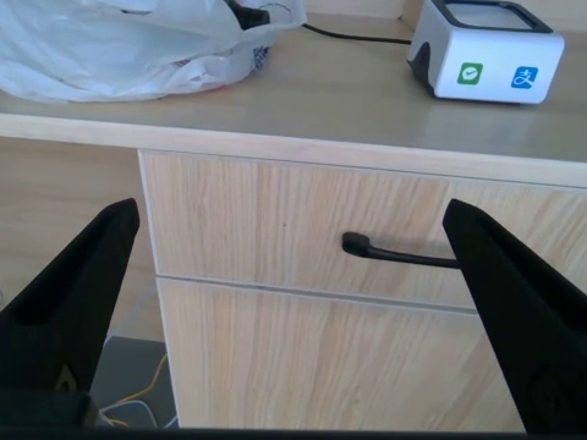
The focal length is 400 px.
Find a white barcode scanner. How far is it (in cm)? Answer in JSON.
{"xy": [487, 50], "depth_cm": 31.6}
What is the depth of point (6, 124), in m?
0.30
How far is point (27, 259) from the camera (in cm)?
108.6
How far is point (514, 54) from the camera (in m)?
0.32
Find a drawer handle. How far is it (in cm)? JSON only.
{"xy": [356, 243], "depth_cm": 32.1}
